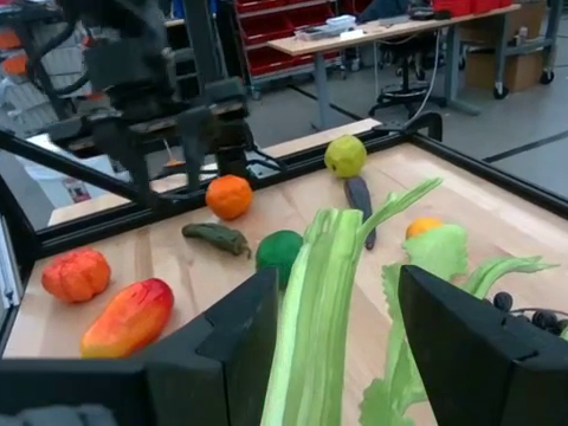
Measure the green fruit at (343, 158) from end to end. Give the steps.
Actual size ≈ 7.1 cm
Endpoints: (336, 174), (354, 137)
Size in the image = sqrt((354 - 336)^2 + (174 - 137)^2) = 41 px
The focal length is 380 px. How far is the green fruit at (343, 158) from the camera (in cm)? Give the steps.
Distance from the camera = focal length * actual size / size in the image = 380 * 7.1 / 41 = 65.8 cm
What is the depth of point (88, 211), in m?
0.711
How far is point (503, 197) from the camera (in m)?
0.566
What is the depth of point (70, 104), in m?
2.237
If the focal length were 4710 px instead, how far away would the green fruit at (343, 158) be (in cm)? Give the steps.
Distance from the camera = focal length * actual size / size in the image = 4710 * 7.1 / 41 = 815.6 cm
